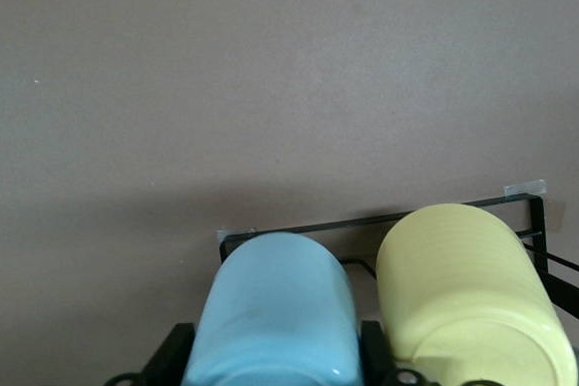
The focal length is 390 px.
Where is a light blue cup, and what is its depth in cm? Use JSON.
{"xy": [273, 362], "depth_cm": 10.6}
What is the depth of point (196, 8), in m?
0.26
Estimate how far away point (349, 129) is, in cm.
27.4
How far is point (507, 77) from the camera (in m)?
0.27
